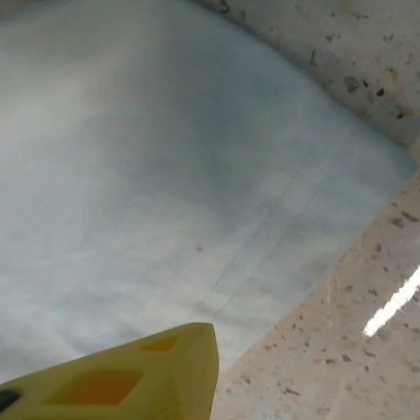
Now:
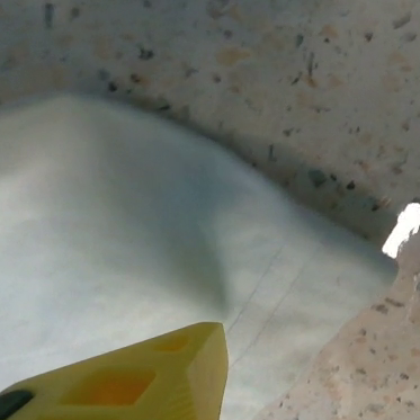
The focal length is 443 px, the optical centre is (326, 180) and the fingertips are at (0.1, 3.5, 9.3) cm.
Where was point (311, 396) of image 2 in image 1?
[323, 318]
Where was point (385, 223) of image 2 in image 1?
[408, 131]
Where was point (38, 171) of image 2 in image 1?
[108, 66]
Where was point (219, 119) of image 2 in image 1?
[270, 24]
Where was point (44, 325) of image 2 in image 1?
[86, 227]
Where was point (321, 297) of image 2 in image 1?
[345, 201]
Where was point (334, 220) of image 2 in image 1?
[365, 120]
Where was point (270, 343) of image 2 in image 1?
[292, 249]
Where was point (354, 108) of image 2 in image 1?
[389, 16]
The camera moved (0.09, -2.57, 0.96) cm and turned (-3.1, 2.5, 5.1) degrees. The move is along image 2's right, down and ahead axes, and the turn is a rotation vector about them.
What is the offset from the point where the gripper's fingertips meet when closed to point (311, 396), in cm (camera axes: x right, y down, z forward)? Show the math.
Match in image 1: (323, 318)
Lens distortion: small
Corrected for the turn = (323, 318) rotated by (3.1, -2.5, -5.1) degrees = (315, 293)
Shift in y = 293 - 396 = -103 px
Pixels from centre = 293 - 180 = 113 px
Depth = (focal length * move down - pixels from centre * move ahead) / shift = (443 * (-2.57) - 113 * 0.96) / (-103) = (-1138.51 - 108.48) / (-103) = -1246.99 / (-103) = 12.1 cm
Right of the camera = (x - centre x) * depth / focal length = (311 - 326) * 12.1 / 443 = -0.4 cm
Down from the camera = (y - centre y) * depth / focal length = (396 - 180) * 12.1 / 443 = 5.9 cm
Offset = (right, down, depth) - fingertips = (-0.4, 5.9, 12.1) - (0.1, 3.5, 9.3) = (-0.5, 2.4, 2.8) cm
Would closing now pinch that exact spot? no
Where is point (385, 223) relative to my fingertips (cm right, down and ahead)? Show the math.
Match in image 1: (408, 131)
Lens distortion: small
Corrected for the turn = (408, 131) rotated by (3.1, -2.5, -5.1) degrees = (383, 101)
Shift in y = 101 - 223 = -122 px
Pixels from centre = 101 - 180 = -79 px
Depth = (focal length * move down - pixels from centre * move ahead) / shift = (443 * (-2.57) - (-79) * 0.96) / (-122) = (-1138.51 - (-75.84)) / (-122) = -1062.67 / (-122) = 8.7 cm
Right of the camera = (x - centre x) * depth / focal length = (385 - 326) * 8.7 / 443 = 1.2 cm
Down from the camera = (y - centre y) * depth / focal length = (223 - 180) * 8.7 / 443 = 0.8 cm
Offset = (right, down, depth) - fingertips = (1.2, 0.8, 8.7) - (0.1, 3.5, 9.3) = (1.1, -2.7, -0.6) cm
Would closing now pinch that exact spot? no
